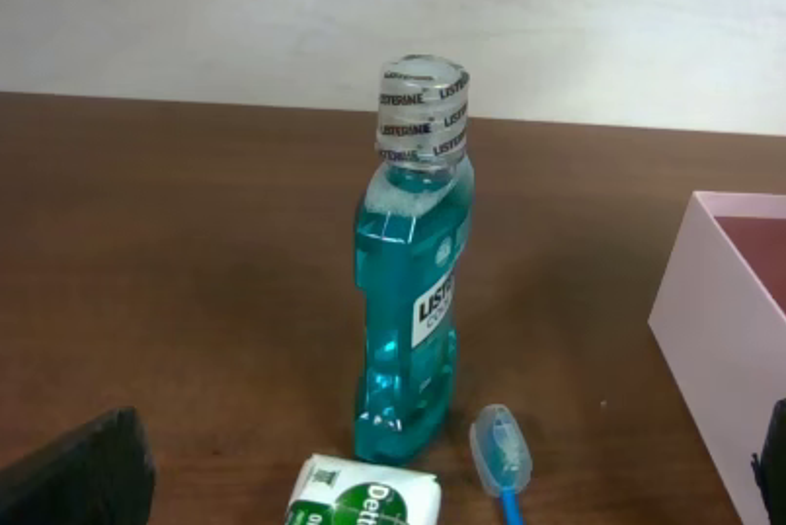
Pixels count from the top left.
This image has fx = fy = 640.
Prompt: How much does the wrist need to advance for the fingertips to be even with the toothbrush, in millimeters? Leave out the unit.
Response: 133

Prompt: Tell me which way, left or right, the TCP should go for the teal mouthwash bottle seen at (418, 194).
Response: left

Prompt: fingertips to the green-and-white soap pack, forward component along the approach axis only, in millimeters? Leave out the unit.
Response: 89

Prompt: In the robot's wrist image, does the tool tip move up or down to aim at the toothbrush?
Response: down

